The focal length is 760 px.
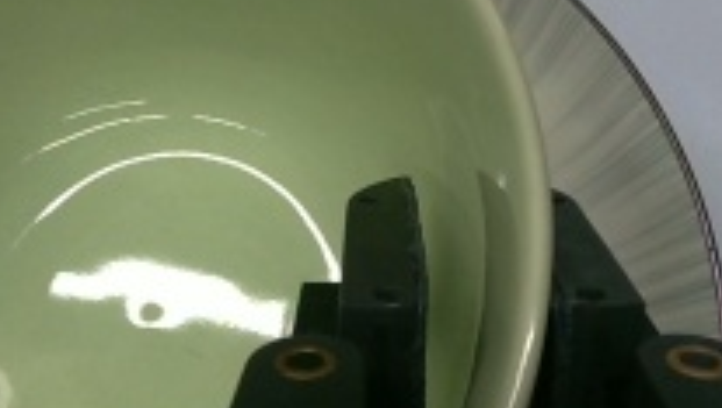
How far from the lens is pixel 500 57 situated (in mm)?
71

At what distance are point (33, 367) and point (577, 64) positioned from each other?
100 millimetres

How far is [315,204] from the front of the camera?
12.6 cm

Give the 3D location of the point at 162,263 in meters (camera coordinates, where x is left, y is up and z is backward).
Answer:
(0.033, -0.010, -0.127)

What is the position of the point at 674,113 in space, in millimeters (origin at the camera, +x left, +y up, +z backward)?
(-61, 18, -145)

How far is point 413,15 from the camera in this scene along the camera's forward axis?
8.5cm

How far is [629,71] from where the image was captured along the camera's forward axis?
0.118 meters

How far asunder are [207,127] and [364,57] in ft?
0.140

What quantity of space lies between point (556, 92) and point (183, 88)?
0.207ft

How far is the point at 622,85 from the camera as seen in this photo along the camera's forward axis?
119 millimetres

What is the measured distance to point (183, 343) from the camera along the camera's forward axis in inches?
4.76

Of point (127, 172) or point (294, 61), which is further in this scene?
point (127, 172)

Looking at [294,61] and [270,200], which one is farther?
[270,200]

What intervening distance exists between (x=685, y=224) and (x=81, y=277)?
3.74 inches

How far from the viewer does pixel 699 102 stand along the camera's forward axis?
0.145 m

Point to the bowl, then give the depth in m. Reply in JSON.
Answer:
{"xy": [1, 210], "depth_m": 0.126}

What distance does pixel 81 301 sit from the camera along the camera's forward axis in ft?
0.404
